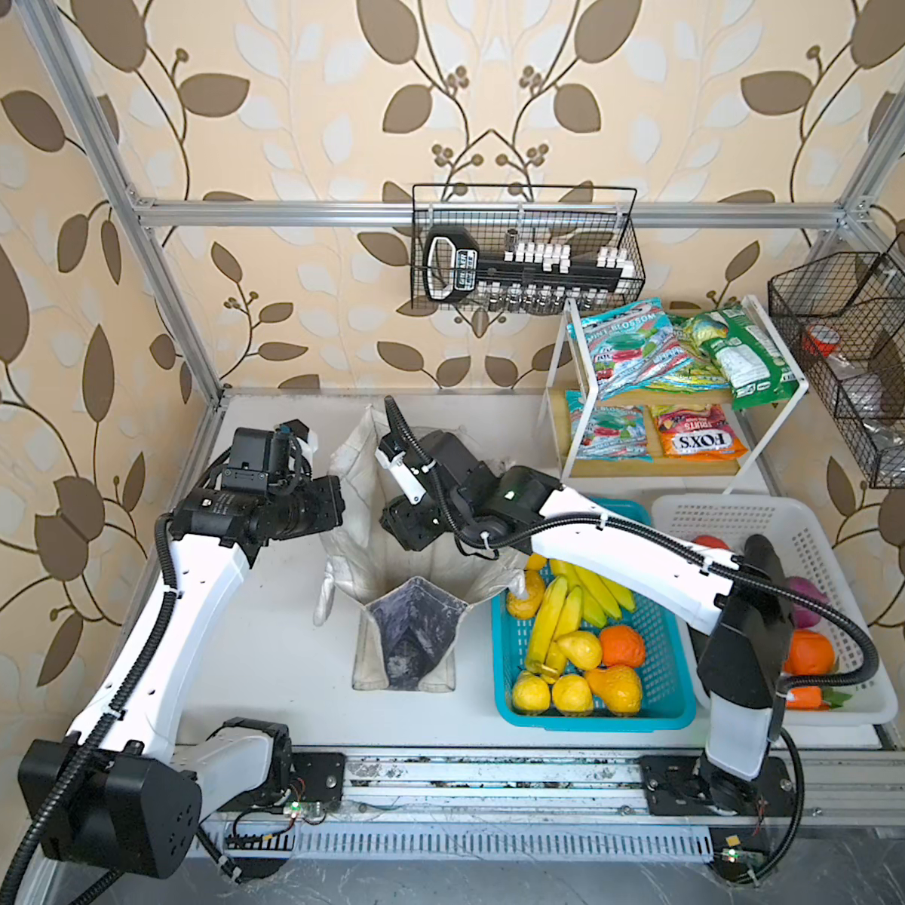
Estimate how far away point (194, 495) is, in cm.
54.0
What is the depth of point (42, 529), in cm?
74.6
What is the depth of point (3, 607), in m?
0.690
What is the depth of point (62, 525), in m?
0.799
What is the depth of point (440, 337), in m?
1.152
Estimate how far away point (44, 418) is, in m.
0.760
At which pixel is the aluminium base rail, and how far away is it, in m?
(332, 790), 0.747 m
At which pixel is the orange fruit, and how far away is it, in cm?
(618, 644), 81.9 cm
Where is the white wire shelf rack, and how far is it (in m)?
(651, 393), 0.766 m
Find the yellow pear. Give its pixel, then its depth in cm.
(619, 686), 78.1 cm
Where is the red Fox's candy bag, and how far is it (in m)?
(691, 434), 0.913 m
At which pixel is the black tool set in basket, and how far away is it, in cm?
(522, 276), 85.3 cm
